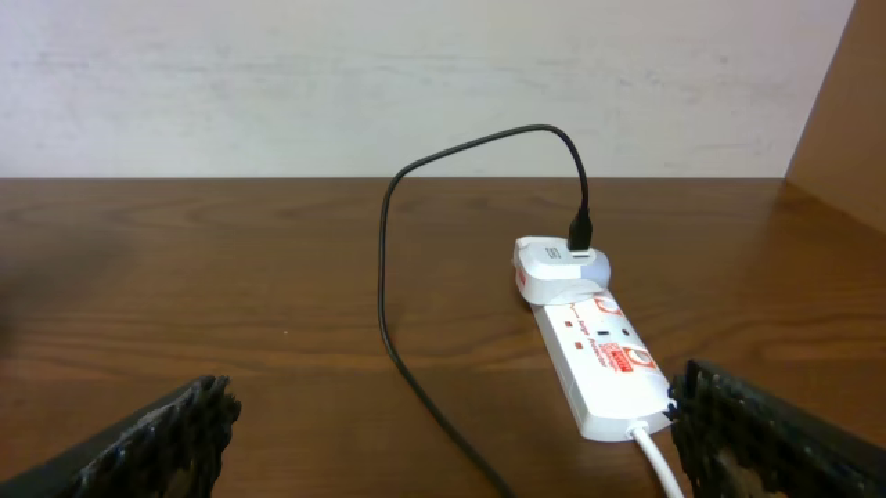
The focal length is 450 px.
For alignment with the black plug, is a left correction of the hand required?
a. Yes
b. No
b
how far in front of the tool tip is the black plug, along the approach
a. 6 inches
b. 10 inches
b
